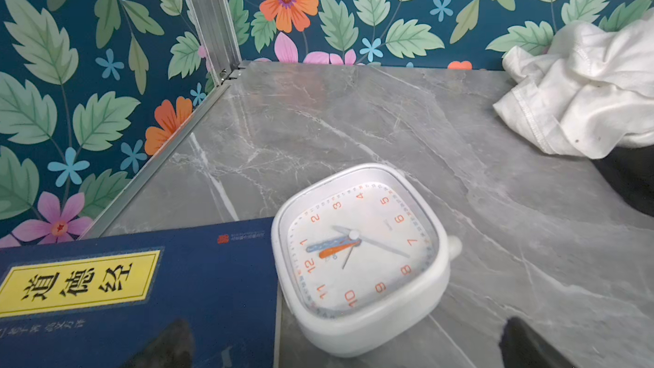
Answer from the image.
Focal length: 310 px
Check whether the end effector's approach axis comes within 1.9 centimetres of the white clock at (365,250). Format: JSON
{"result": false}
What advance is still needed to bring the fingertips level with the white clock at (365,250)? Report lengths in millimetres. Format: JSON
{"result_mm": 72}
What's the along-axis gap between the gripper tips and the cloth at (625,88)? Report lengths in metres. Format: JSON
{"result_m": 0.189}
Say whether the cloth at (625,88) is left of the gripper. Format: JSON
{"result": false}
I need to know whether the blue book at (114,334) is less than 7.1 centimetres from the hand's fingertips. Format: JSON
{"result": false}
